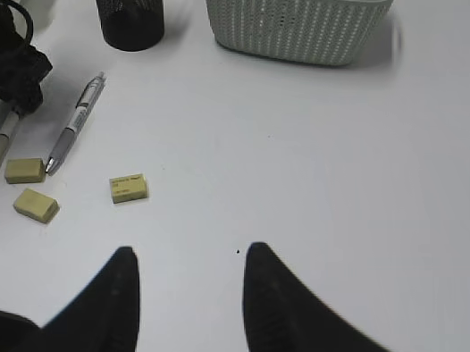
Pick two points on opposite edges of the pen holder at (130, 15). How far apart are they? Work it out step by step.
Actual size ≈ 7.0 cm
Edges: (101, 21), (163, 21)
Apparent size = 163 - 101 = 62 px
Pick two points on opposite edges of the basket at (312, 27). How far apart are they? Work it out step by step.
Actual size ≈ 17.2 cm
Edges: (212, 28), (373, 28)
Apparent size = 373 - 212 = 161 px
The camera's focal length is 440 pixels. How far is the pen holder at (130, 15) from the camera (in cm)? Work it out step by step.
Depth = focal length × actual size / apparent size = 440 × 7.0 / 62 = 49.7 cm
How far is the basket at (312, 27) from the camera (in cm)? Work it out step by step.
Depth = focal length × actual size / apparent size = 440 × 17.2 / 161 = 47.0 cm
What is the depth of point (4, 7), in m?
0.370
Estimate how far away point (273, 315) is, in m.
0.090
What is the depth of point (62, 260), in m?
0.362
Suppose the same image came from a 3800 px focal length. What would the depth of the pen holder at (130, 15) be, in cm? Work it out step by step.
Depth = focal length × actual size / apparent size = 3800 × 7.0 / 62 = 429.0 cm
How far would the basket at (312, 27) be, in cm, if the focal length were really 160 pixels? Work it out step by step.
Depth = focal length × actual size / apparent size = 160 × 17.2 / 161 = 17.1 cm
